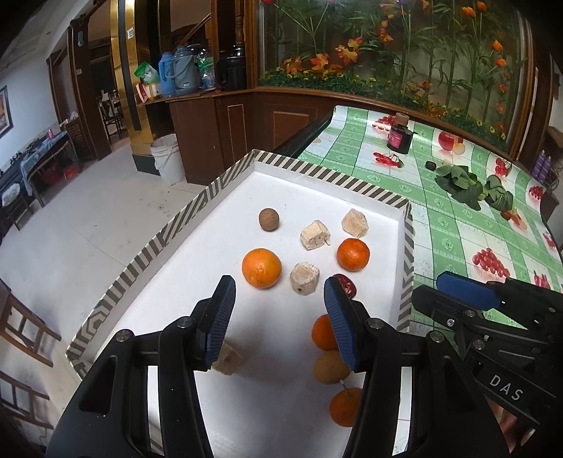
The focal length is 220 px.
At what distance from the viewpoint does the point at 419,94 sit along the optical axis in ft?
2.896

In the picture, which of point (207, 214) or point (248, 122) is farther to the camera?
point (248, 122)

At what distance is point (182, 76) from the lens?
1042mm

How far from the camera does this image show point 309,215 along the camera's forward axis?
0.258 m

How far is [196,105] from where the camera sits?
3.816ft

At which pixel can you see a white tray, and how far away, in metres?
(327, 174), 0.270 metres

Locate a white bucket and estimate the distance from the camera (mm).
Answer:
(168, 158), 1539 mm

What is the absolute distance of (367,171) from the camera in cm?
35.9

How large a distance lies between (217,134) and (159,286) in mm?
1338

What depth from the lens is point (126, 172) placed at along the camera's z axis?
6.377ft

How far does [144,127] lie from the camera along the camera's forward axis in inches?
59.73

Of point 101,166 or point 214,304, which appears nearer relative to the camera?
point 214,304

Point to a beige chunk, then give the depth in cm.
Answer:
(305,277), 18.0 cm

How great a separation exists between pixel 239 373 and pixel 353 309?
0.354 feet

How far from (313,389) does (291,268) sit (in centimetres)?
11.3

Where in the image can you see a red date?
(347, 283)

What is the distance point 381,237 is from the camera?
23.9cm

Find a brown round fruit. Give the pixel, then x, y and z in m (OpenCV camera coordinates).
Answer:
(269, 218), at (-0.010, -0.012, 0.225)

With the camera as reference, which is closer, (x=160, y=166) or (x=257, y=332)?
(x=257, y=332)

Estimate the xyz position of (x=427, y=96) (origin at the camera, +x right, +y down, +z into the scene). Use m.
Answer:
(0.870, -0.785, 0.861)

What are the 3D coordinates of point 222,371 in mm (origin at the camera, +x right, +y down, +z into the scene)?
(-37, 93, 119)

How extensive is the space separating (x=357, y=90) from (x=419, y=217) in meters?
1.105
